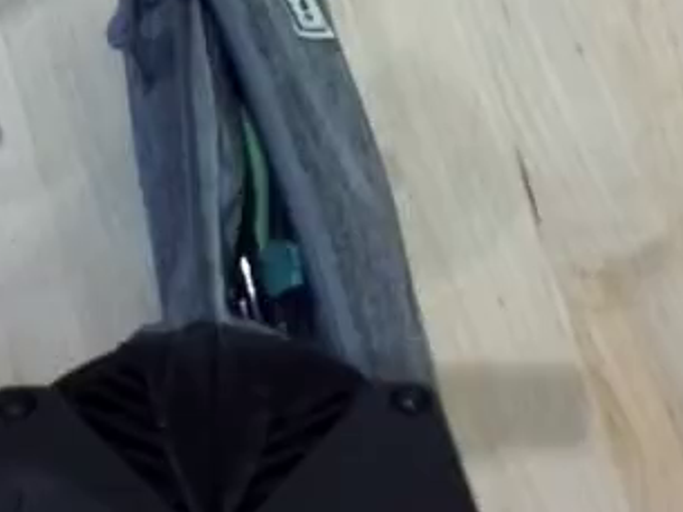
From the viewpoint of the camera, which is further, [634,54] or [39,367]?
[634,54]

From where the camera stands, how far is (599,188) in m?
0.335

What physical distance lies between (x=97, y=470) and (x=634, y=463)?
25.3cm

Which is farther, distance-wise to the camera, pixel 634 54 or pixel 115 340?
pixel 634 54

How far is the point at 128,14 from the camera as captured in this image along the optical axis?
0.868 feet

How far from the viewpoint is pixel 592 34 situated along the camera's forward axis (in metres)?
0.340

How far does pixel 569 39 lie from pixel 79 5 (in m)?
0.193

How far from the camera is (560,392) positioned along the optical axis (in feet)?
1.073

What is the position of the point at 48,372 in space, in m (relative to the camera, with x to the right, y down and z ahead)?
(-0.114, 0.046, 0.306)

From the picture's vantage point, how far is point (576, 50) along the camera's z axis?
33.9 cm

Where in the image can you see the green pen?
(258, 173)

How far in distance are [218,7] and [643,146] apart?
18.3cm

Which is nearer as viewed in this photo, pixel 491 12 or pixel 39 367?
pixel 39 367

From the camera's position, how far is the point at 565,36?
33.9 centimetres

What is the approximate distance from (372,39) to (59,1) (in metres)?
0.126

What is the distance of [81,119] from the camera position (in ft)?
1.037

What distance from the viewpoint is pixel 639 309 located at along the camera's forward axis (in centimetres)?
33.3

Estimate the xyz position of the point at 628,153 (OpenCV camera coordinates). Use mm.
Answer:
(108, -39, 338)
